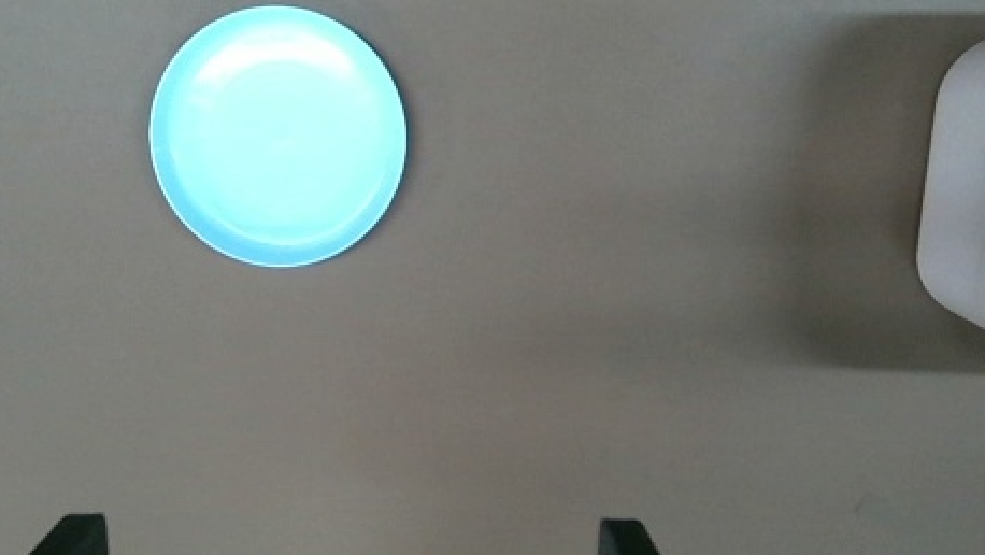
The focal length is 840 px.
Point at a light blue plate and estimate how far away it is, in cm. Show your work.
Pixel: (276, 112)
Endpoints: (277, 7), (277, 265)
Apparent size = 265 − 7 = 258 px
Actual size ≈ 18.4 cm
Distance from the camera = focal length × actual size / apparent size = 840 × 18.4 / 258 = 59.9 cm
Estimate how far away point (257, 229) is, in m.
0.62
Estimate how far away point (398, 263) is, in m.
0.62
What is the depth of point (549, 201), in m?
0.61
